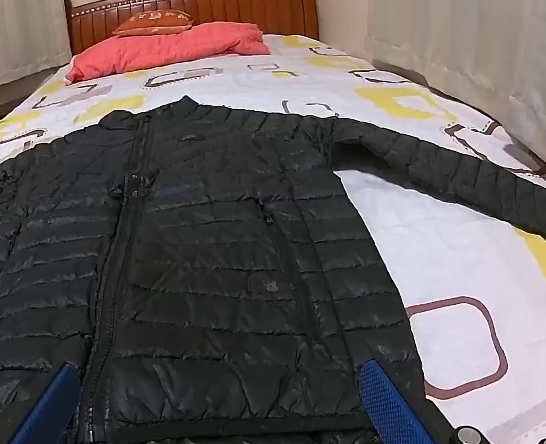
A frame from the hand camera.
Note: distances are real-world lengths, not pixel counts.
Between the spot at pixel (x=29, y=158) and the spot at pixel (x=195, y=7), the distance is 159.5 cm.
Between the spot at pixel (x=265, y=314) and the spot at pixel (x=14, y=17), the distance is 223.9 cm.
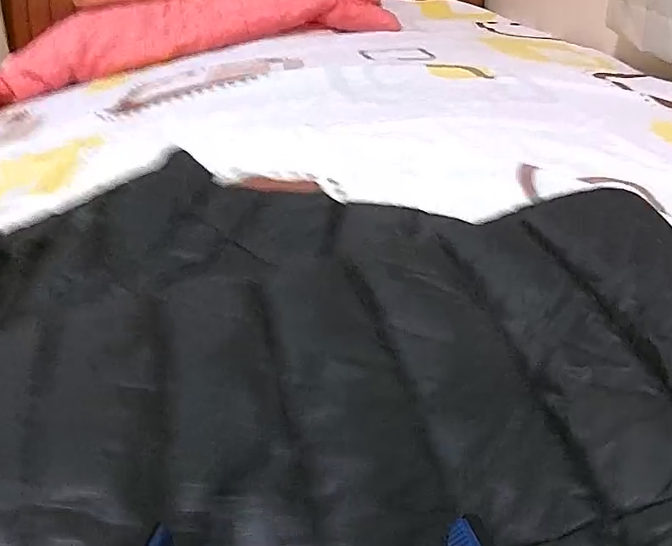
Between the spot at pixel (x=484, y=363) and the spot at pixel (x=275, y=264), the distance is 10.4 cm.
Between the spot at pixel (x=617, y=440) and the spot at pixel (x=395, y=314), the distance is 10.0 cm.
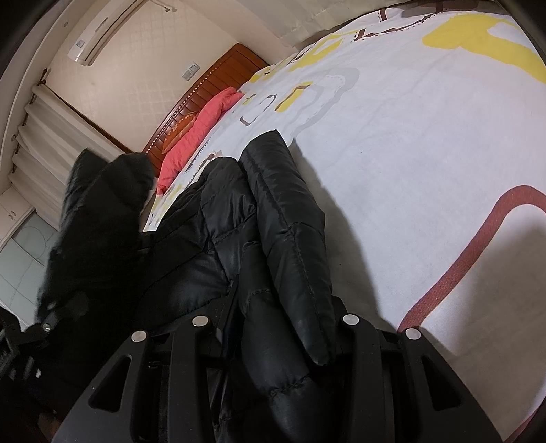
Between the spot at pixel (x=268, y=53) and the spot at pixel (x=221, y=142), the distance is 127.1 cm.
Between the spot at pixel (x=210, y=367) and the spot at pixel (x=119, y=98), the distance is 223.6 cm.
